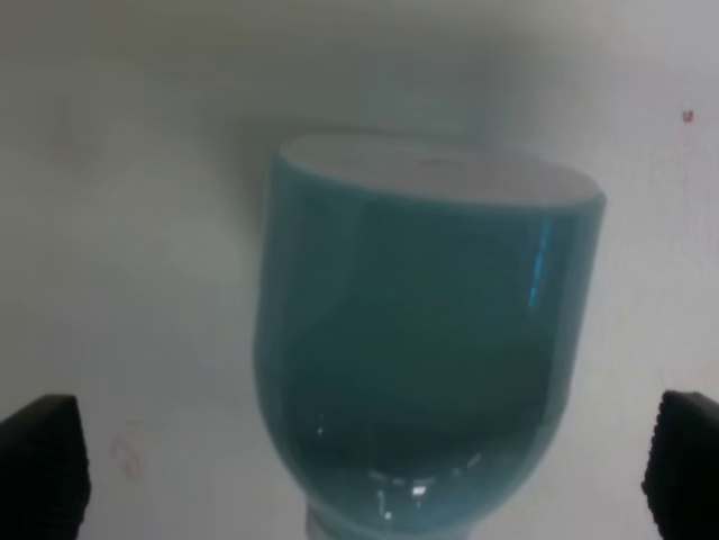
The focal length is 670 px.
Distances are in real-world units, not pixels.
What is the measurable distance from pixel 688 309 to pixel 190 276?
0.142 meters

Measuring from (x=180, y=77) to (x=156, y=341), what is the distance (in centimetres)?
7.9

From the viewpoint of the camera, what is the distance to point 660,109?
175mm

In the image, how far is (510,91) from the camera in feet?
0.582

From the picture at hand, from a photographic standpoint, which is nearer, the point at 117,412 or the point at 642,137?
the point at 642,137

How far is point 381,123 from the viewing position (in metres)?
0.183

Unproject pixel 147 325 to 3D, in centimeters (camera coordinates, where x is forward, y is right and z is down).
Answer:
(20.7, -6.4, 1.6)

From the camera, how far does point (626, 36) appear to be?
171mm

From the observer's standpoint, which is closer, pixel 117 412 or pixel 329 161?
pixel 329 161

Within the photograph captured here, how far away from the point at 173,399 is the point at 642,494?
14.6 cm

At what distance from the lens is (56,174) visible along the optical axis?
0.640 ft

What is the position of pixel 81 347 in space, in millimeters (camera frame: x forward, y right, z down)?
(211, -85, 22)

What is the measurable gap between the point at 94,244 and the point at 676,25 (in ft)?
0.551

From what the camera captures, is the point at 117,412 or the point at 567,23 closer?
the point at 567,23

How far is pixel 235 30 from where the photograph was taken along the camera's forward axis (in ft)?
0.589

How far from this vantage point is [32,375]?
215mm

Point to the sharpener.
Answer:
[421,326]

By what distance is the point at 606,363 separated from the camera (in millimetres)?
196
